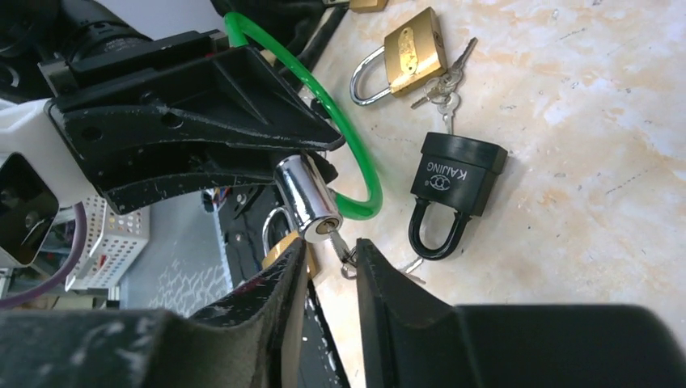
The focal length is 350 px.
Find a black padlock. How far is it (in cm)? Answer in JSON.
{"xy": [463, 162], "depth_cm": 23.0}
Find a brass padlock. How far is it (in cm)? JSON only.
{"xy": [412, 50], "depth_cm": 29.8}
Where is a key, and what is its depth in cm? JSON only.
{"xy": [449, 107], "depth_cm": 27.8}
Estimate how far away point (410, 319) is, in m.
0.067
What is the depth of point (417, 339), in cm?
4.5
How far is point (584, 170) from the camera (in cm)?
20.4
